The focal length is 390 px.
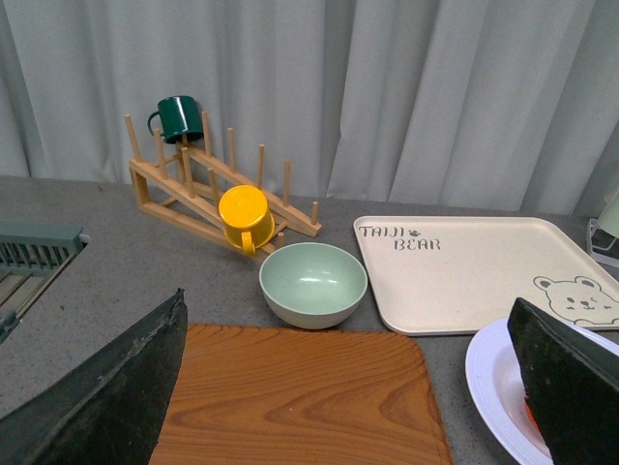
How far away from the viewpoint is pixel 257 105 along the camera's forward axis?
67.5 cm

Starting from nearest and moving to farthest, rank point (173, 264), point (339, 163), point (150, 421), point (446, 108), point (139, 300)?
point (150, 421), point (139, 300), point (173, 264), point (446, 108), point (339, 163)

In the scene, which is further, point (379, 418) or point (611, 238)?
point (611, 238)

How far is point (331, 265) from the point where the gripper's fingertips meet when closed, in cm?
43.6

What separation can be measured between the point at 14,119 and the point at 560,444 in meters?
0.919

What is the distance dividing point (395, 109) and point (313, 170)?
0.595 feet

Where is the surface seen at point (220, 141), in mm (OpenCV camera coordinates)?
(-166, -180, 721)

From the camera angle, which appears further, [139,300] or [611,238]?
[611,238]

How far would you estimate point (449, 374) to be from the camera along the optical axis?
0.440m

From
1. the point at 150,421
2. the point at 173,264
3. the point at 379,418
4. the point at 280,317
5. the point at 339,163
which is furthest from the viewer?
the point at 339,163

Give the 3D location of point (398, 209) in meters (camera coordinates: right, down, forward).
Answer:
(0.175, -0.056, 0.752)

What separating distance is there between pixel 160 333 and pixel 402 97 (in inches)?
26.66

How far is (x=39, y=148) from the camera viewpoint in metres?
0.750

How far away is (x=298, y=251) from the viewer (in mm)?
533

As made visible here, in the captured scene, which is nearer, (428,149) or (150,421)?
(150,421)

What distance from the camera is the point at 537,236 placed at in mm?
703

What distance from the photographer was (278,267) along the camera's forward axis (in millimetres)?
516

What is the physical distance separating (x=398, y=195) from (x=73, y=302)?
578 mm

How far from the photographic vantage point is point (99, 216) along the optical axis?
0.673 meters

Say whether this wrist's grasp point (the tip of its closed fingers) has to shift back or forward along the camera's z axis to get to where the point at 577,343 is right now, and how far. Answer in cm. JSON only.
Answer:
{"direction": "back", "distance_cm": 2.2}

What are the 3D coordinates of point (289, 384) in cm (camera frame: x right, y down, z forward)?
(-2.0, 15.2, 40.4)

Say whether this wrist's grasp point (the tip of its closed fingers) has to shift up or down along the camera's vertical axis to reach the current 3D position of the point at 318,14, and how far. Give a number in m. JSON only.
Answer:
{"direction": "up", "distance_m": 0.364}

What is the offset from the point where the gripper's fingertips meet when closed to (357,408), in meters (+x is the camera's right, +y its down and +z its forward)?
(0.038, 0.152, 0.284)

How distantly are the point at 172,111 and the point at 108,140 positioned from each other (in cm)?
17.7

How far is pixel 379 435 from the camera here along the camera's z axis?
1.193 ft

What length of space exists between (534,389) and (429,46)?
24.68 inches

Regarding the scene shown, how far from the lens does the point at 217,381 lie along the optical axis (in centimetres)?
40.1
